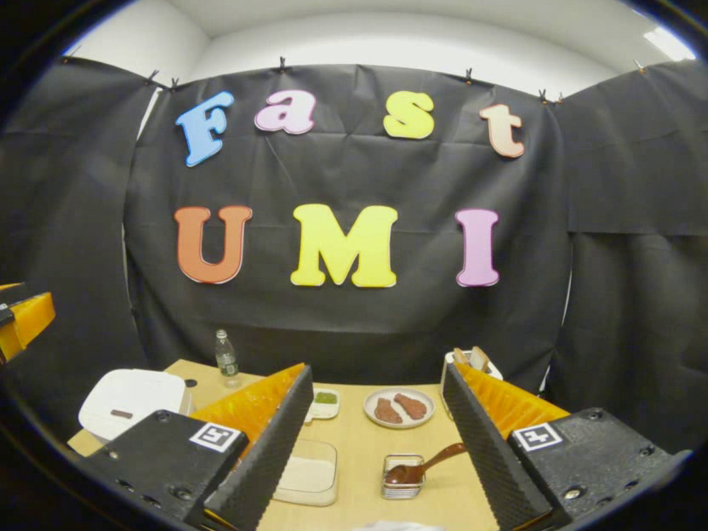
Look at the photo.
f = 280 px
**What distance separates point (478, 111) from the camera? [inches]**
33.9

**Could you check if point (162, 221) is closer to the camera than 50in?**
Yes

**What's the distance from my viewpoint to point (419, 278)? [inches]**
35.6

